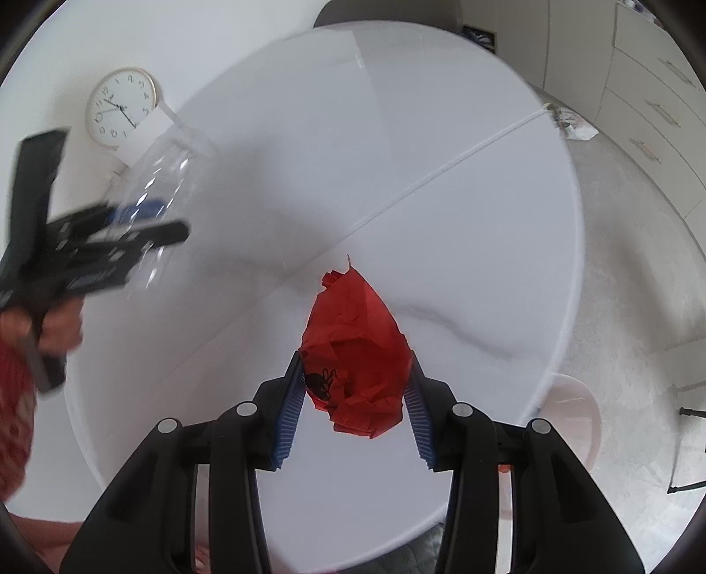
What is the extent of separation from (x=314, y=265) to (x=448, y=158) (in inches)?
6.29

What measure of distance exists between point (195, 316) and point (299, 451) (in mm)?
172

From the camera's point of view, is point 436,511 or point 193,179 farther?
point 193,179

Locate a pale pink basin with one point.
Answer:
(573, 415)

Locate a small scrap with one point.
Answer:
(569, 126)

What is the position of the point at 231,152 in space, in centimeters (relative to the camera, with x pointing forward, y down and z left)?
(33.0, -20.4, 17.8)

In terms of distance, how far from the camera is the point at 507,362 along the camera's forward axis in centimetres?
16.0

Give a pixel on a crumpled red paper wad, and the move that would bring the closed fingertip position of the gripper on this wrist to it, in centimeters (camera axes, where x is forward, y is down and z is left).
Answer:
(357, 353), offset (-3.1, -1.4, -0.1)

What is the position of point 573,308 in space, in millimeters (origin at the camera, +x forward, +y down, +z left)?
(154, 13, -166)

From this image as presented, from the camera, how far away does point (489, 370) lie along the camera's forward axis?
162mm

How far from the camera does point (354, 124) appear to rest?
27.2 cm

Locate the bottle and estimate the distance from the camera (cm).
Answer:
[163, 176], 39.2 cm

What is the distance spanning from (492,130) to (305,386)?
0.289 meters

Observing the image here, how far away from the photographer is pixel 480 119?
0.227 m

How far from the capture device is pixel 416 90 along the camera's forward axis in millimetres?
268

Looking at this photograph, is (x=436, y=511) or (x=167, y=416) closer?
(x=436, y=511)

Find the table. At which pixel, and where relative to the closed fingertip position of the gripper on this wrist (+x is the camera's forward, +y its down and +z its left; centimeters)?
[441, 110], offset (11.6, -24.1, -9.9)

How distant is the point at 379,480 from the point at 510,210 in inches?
9.12

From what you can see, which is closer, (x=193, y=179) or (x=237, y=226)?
(x=237, y=226)

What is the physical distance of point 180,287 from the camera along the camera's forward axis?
270mm

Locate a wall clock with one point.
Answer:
(120, 107)

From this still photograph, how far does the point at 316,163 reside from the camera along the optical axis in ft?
0.871

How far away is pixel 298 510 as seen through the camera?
16.3 centimetres
